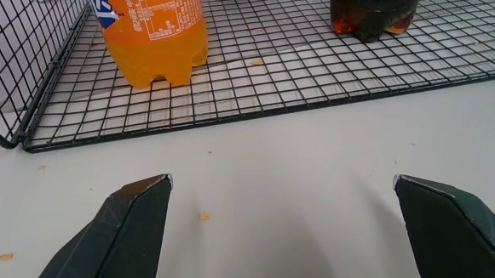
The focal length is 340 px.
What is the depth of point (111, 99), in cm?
22.3
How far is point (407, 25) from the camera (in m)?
0.253
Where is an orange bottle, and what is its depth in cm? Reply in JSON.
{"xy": [146, 24], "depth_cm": 19.2}
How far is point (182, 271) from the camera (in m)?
0.129
